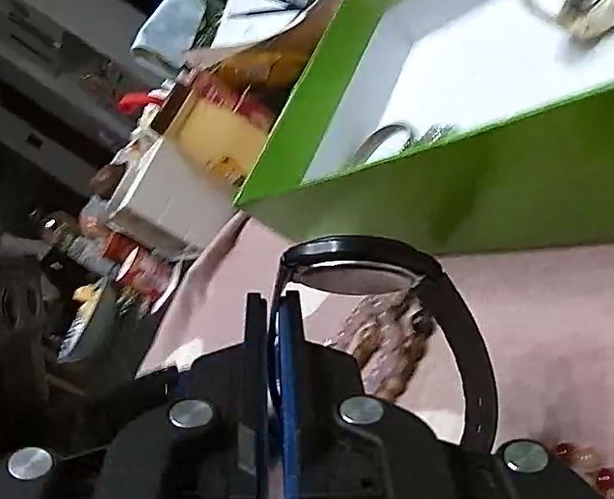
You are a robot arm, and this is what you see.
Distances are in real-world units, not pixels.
The distance of point <352, 45> from point <242, 137> is about 18.7 cm.
When point <352, 45> and point <66, 42> are compared by distance to the camera, the closer is point <352, 45>.
In the real scene, point <54, 239> and point <138, 332> are separated by 33.9 cm, point to point.
The distance between the camera and point <558, 315> comes out to 17.9 cm.
